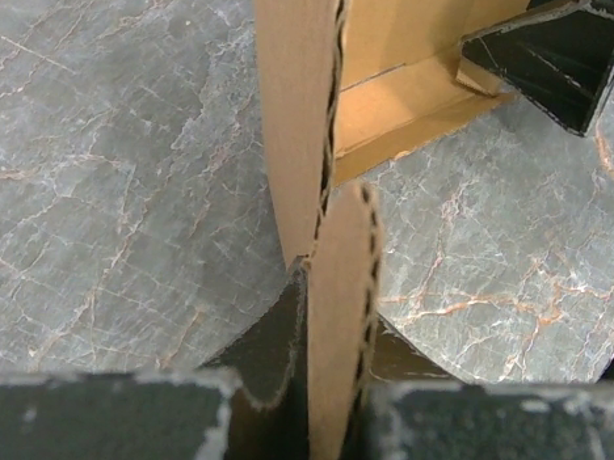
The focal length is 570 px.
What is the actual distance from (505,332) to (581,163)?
0.382 feet

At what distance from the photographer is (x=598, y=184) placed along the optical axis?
1.087 feet

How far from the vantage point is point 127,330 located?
27.5cm

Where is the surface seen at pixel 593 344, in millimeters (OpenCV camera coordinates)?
(157, 62, 306)

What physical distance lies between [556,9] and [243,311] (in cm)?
20.0

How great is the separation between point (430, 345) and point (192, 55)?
203 millimetres

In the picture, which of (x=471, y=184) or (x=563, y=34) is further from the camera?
(x=471, y=184)

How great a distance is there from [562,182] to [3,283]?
303 millimetres

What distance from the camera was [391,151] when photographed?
310 mm

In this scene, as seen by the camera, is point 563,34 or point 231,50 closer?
point 563,34

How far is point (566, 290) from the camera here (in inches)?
12.27

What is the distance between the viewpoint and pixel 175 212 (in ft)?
0.955

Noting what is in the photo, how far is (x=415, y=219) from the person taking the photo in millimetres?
309

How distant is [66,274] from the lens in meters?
0.277

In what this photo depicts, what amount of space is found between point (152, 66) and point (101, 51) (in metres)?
0.028

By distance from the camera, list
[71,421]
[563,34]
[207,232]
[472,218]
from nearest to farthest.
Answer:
[71,421] < [563,34] < [207,232] < [472,218]

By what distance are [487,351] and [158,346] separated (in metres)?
0.167

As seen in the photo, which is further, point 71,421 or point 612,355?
point 612,355

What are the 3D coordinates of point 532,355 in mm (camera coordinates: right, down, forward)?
(120, 67, 300)

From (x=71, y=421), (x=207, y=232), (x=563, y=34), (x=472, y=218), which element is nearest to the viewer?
(x=71, y=421)

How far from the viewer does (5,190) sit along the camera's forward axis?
0.282 metres

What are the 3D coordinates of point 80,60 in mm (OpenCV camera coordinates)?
(-121, -91, 304)

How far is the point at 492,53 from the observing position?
27.8 centimetres
